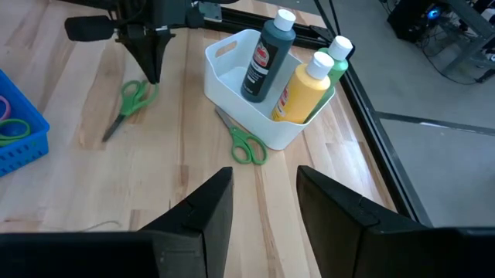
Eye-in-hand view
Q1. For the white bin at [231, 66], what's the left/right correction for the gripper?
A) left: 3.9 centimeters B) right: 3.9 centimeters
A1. A

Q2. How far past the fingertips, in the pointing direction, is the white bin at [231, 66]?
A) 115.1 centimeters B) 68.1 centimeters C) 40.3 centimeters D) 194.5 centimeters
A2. C

